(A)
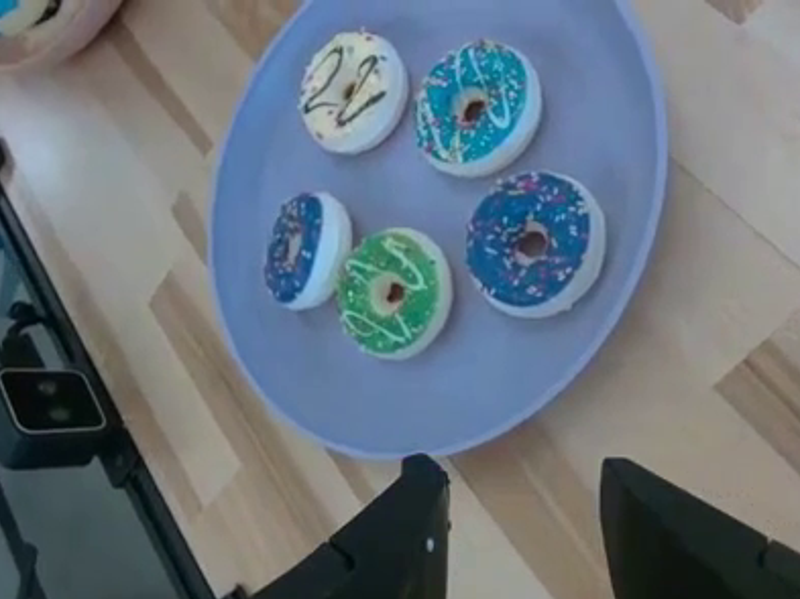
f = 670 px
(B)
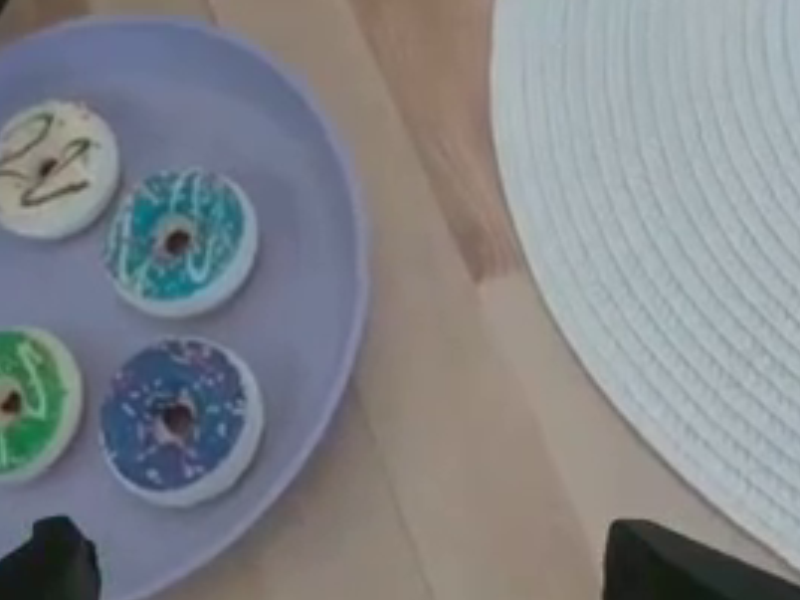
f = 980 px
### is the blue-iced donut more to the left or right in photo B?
left

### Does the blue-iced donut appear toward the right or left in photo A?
right

